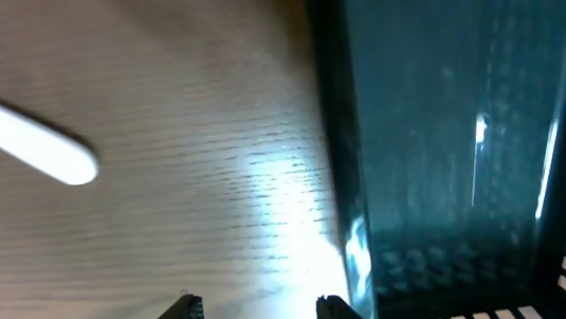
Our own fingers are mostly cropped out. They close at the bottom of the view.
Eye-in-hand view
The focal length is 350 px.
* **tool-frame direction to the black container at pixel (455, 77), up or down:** up
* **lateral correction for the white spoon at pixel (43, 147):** left
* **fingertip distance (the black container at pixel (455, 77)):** 13.2 cm
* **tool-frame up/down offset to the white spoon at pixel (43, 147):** up 1.7 cm
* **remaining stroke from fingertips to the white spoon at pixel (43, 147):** 8.9 cm
